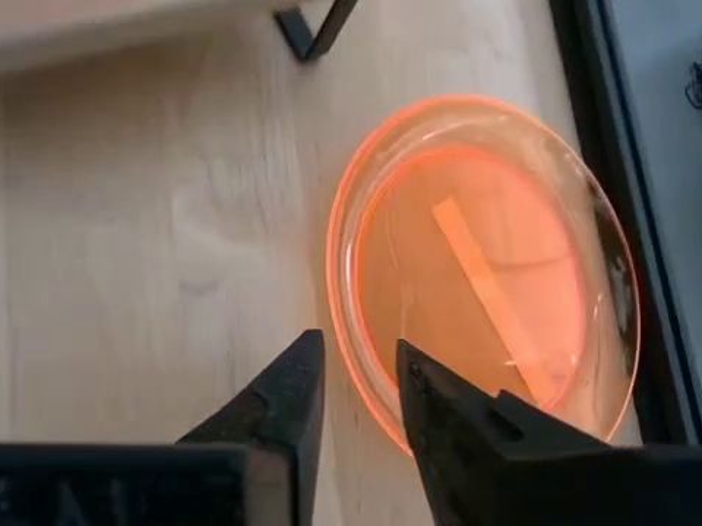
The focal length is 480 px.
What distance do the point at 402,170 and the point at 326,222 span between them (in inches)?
1.67

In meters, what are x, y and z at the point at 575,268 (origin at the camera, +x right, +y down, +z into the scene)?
(0.103, 0.002, 0.229)

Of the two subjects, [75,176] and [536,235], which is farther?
[536,235]

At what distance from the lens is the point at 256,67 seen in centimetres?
17.1

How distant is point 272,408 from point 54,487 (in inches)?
1.39

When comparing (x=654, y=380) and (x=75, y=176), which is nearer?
(x=75, y=176)

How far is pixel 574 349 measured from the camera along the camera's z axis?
0.22m

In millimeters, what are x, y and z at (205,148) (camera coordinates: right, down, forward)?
(-49, -38, 155)

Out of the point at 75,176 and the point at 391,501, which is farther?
the point at 391,501

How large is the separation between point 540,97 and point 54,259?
22.6 cm

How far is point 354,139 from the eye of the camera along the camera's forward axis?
7.29 inches

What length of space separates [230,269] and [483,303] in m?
0.10

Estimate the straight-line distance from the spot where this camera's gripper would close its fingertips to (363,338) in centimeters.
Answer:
5.5

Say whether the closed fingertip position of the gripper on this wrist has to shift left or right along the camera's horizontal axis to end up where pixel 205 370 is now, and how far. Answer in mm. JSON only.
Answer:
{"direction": "left", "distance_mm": 45}

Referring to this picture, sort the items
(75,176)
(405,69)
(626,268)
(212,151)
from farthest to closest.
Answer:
(626,268) → (405,69) → (212,151) → (75,176)

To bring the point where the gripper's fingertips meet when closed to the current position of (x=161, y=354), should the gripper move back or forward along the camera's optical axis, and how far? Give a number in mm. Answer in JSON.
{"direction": "forward", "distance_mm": 26}

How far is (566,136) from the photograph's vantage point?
24.6 centimetres

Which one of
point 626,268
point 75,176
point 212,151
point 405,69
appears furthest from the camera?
point 626,268

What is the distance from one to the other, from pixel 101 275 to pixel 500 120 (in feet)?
0.60

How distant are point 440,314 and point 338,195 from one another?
0.06 meters

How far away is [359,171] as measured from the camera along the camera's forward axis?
0.18 meters

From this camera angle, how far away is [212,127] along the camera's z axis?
0.517 ft

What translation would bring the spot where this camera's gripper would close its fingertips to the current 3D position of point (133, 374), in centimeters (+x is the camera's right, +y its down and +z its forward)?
(-6.3, 1.3, 2.1)

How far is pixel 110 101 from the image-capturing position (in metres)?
0.14

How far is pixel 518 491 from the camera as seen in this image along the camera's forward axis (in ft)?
0.18

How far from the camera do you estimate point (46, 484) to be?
0.04 metres

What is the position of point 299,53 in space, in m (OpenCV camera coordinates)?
(-0.020, -0.079, 0.178)
